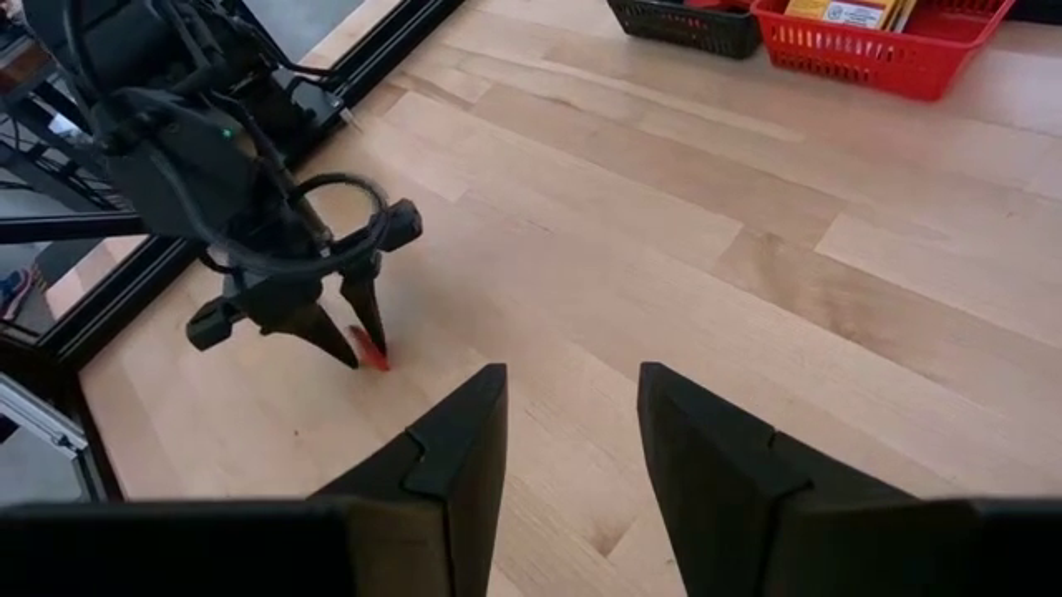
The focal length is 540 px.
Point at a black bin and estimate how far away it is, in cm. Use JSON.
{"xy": [720, 32], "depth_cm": 45.2}
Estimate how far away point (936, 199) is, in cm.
34.5
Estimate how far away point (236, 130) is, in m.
0.300
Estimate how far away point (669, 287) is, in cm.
38.0
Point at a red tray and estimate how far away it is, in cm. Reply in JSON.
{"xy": [908, 63], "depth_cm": 36.7}
